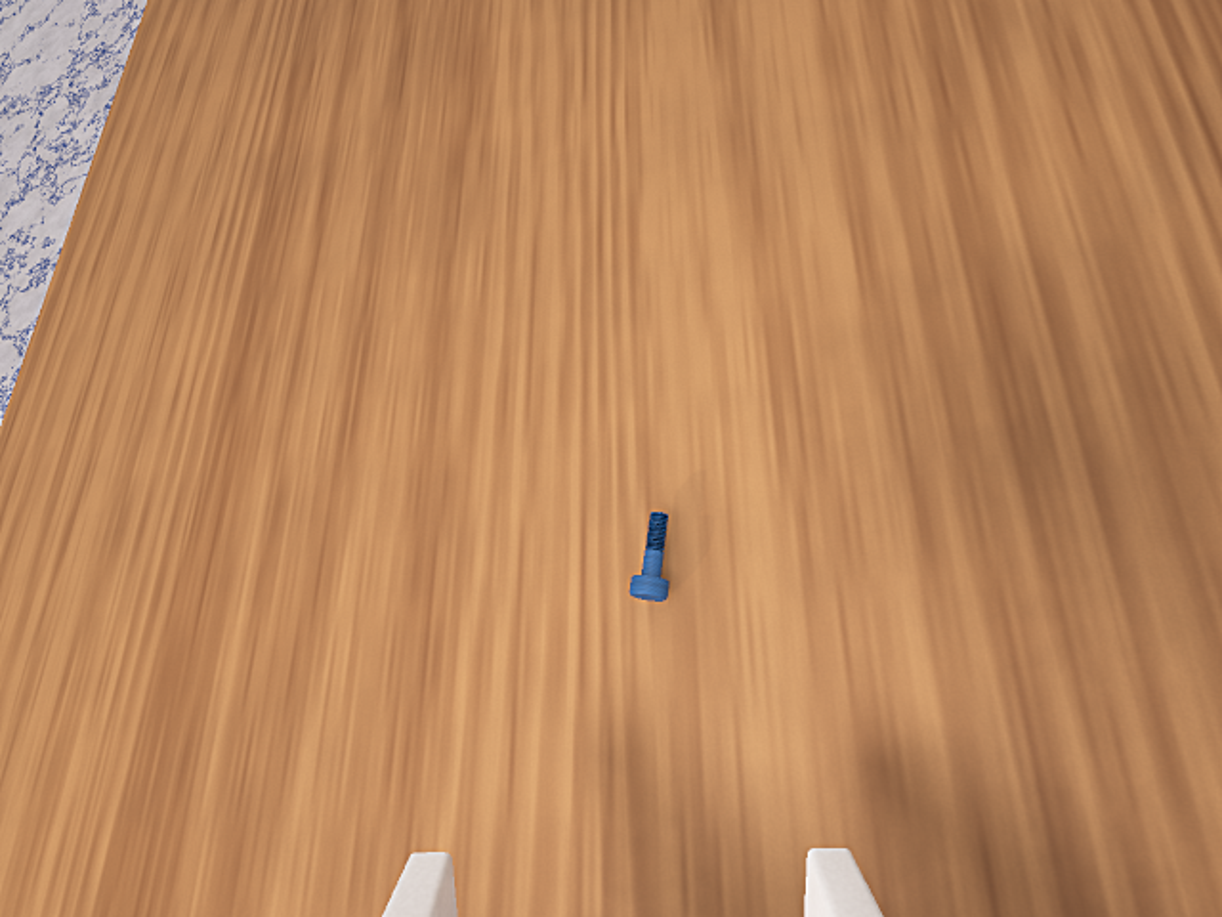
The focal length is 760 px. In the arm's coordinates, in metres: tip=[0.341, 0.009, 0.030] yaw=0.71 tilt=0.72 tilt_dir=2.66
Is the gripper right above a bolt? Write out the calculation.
Bolt: pixel (652, 562)
Going straight down, the gripper lands at: (728, 846)
Gap right in the picture ~ -0.016 m
Gap up in the picture ~ 0.075 m
Picture right, in the arm's axes = (cos(yaw), sin(yaw)) = (cos(0.71), sin(0.71)) = (0.758, 0.652)
Picture up, in the arm's axes = (-sin(yaw), cos(yaw)) = (-0.652, 0.758)
Move = gap right * picture right + gap up * picture up = -0.016 * (0.758, 0.652) + 0.075 * (-0.652, 0.758) = (-0.061, 0.046) m
New position = tip + move = (0.341, 0.009) + (-0.061, 0.046) = (0.280, 0.055) m
Length of the move = sqrt((-0.061)**2 + 0.046**2) = 0.076 m
Lined up (within 0.02 m)? 0.076 >= 0.02, so no
